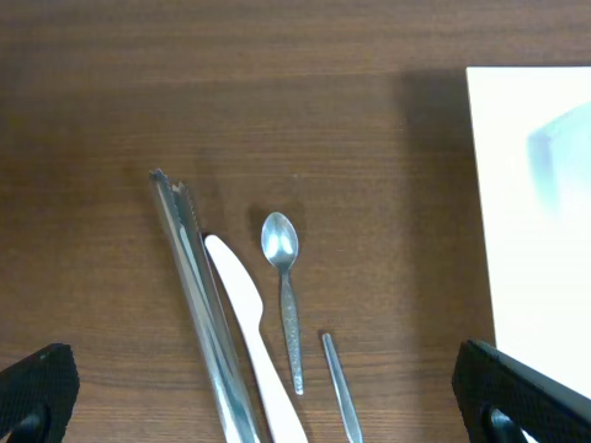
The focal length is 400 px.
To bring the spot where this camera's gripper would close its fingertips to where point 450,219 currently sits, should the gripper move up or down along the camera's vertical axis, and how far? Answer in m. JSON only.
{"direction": "up", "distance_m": 0.035}

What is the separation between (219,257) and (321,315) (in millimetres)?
91

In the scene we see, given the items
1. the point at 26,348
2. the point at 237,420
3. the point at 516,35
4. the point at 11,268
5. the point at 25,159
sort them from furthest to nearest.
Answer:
the point at 516,35, the point at 25,159, the point at 11,268, the point at 26,348, the point at 237,420

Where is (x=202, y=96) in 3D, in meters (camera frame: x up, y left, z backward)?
(0.116, 0.087, -0.367)

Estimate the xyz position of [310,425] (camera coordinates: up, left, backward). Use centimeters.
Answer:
(-14.3, -1.0, -28.1)

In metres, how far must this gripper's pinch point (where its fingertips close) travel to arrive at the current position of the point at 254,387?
0.213

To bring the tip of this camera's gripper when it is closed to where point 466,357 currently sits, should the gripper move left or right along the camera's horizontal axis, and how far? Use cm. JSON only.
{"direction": "right", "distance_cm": 4.7}

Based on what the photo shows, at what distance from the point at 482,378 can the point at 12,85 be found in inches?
18.36

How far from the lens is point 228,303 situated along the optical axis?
0.308 metres

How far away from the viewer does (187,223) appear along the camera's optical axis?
1.067ft

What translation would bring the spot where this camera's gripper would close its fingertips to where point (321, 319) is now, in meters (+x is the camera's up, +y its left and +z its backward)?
(-0.040, -0.027, -0.208)

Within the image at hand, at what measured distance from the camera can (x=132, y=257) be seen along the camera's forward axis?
1.052 feet

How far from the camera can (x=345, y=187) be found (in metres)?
0.335

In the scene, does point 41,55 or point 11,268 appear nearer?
point 11,268

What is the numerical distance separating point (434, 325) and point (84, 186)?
0.311 metres

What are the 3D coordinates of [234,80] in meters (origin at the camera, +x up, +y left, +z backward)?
(0.132, 0.057, -0.371)

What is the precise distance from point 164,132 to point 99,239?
0.111m

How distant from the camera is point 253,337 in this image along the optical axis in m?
0.298

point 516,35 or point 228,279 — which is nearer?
point 228,279

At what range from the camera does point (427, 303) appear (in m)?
0.305

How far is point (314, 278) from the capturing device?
31.2 cm

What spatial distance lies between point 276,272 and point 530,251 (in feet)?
0.634

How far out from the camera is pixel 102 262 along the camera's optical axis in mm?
320

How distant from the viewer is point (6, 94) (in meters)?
0.376

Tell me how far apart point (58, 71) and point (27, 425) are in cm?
40.3

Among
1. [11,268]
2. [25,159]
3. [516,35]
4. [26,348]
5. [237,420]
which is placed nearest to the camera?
[237,420]

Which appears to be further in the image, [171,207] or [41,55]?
[41,55]
